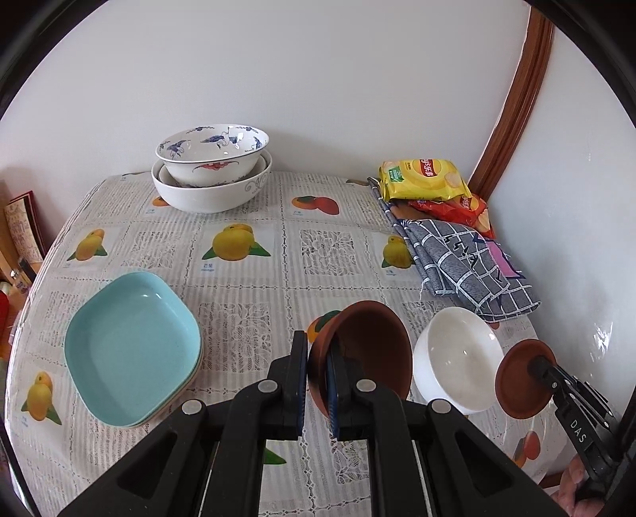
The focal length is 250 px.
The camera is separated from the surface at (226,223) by 0.332 m.
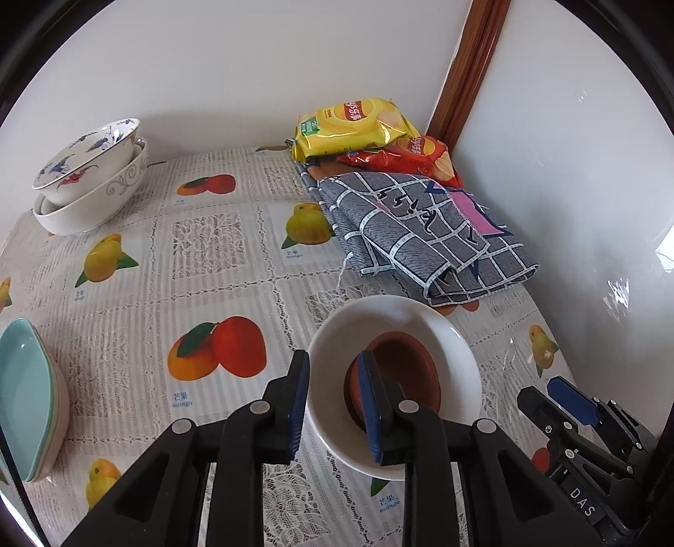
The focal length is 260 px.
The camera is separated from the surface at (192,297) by 0.210 m.
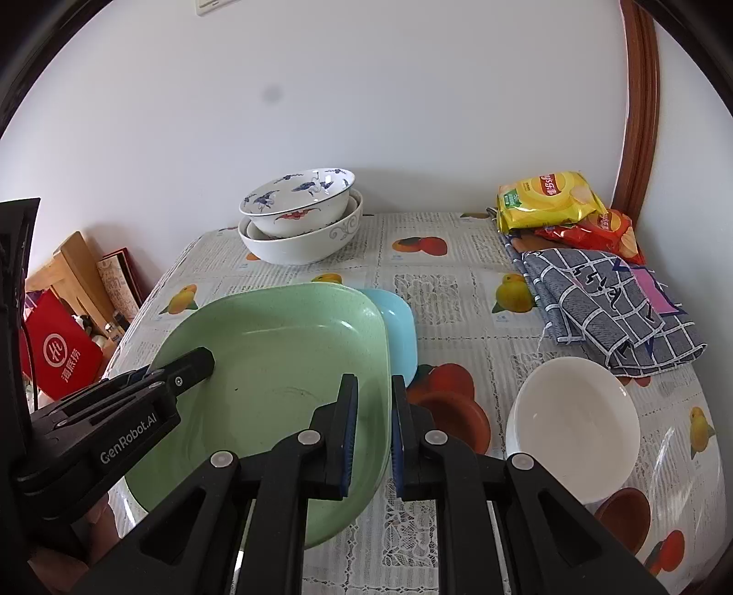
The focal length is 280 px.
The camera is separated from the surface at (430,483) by 0.065 m.
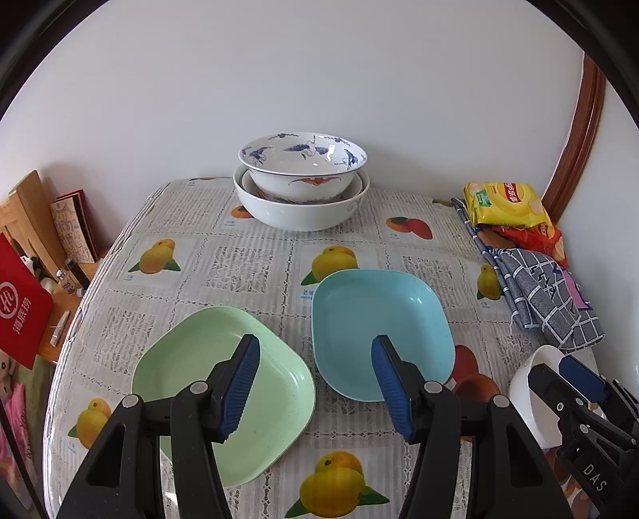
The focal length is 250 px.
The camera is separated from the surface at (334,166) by 0.370 m.
